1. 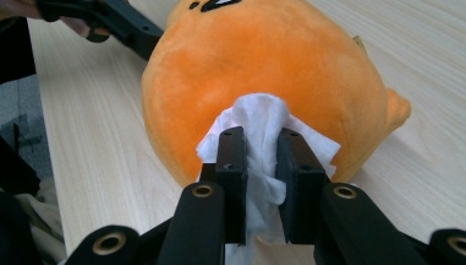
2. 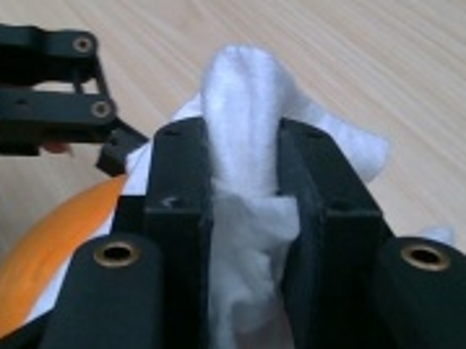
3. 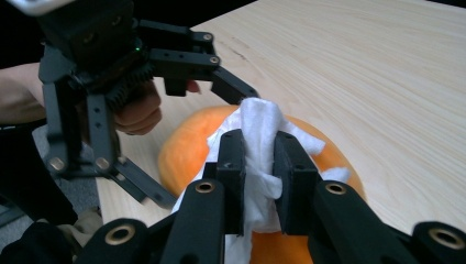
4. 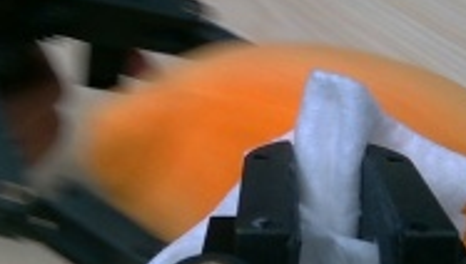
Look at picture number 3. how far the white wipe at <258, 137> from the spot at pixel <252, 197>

2.9 centimetres

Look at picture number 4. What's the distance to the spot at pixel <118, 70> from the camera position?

21.2 centimetres

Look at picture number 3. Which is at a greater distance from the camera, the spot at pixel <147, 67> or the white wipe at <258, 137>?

the spot at pixel <147, 67>

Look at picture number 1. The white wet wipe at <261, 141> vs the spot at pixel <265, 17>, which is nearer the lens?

the white wet wipe at <261, 141>

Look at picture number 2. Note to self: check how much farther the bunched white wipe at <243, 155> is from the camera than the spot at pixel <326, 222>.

2.5 centimetres

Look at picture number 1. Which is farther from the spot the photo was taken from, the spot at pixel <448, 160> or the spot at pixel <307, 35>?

the spot at pixel <448, 160>

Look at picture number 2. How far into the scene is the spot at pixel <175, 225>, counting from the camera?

7.2 centimetres

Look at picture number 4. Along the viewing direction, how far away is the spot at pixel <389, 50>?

31.0 centimetres

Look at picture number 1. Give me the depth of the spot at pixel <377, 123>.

13.2 centimetres

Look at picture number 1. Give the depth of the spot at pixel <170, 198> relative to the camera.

18.4 centimetres

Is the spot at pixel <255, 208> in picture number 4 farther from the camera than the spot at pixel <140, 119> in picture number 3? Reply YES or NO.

NO

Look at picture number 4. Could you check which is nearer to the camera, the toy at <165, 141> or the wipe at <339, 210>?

the wipe

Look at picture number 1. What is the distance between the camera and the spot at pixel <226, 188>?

7.1 centimetres

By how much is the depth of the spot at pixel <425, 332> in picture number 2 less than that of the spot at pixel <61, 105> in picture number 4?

15.1 centimetres

